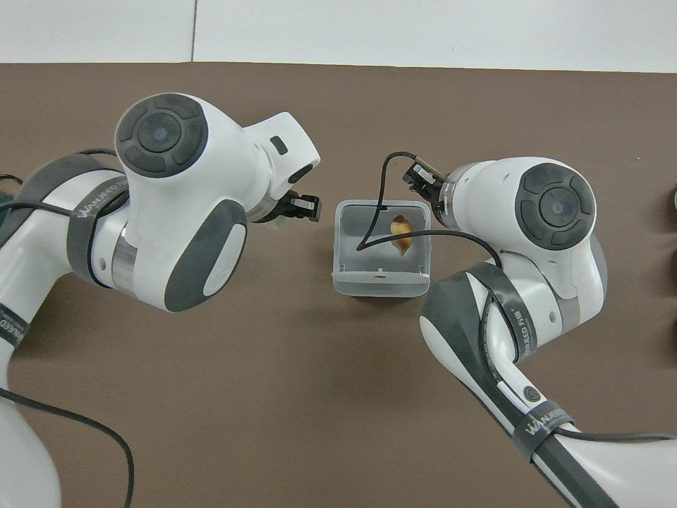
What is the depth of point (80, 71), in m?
0.928
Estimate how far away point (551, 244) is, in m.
0.394
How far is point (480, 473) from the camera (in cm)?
82.8
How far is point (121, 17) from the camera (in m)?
0.943
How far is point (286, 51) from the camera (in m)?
0.934
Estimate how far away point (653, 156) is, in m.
0.909
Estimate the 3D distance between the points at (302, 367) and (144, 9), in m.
0.761
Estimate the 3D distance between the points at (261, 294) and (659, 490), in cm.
68.1
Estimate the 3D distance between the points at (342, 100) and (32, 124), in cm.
59.0
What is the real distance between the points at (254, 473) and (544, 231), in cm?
68.7
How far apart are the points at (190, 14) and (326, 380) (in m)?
0.750
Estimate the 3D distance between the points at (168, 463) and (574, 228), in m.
0.773
